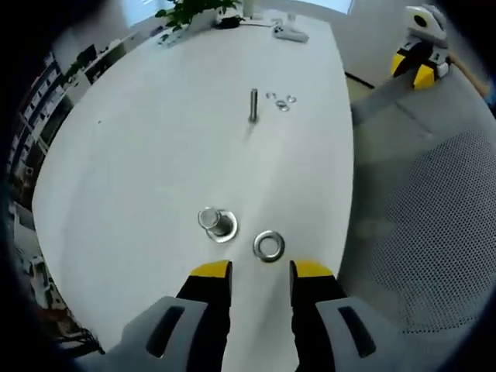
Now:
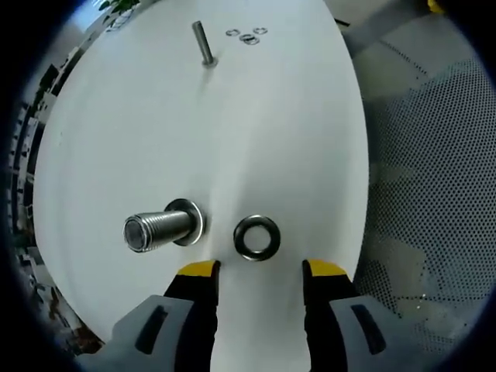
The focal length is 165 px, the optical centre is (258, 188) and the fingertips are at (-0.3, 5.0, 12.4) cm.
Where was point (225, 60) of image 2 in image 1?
[265, 119]
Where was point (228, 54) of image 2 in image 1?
[267, 115]
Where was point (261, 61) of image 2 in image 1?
[289, 126]
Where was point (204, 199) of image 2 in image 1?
[238, 212]
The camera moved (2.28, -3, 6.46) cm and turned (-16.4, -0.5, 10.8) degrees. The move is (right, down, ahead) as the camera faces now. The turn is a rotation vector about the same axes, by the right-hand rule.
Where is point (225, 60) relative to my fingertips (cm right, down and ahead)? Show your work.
In image 1: (265, 119)
Lens distortion: too large to triangulate
Depth ≈ 14.4 cm
Right of the camera ≈ -3.7 cm
Down from the camera ≈ -14.9 cm
Offset = (right, down, depth) - fingertips = (-3.7, -14.9, 14.4) - (-0.3, 5.0, 12.4) = (-3.4, -19.9, 2.0) cm
Between the fingers? no
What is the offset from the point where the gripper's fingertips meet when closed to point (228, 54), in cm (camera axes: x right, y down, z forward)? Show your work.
In image 1: (267, 115)
Lens distortion: too large to triangulate
Depth ≈ 14.5 cm
Right of the camera ≈ -3.6 cm
Down from the camera ≈ -16.0 cm
Offset = (right, down, depth) - fingertips = (-3.6, -16.0, 14.5) - (-0.3, 5.0, 12.4) = (-3.3, -21.0, 2.1) cm
Between the fingers? no
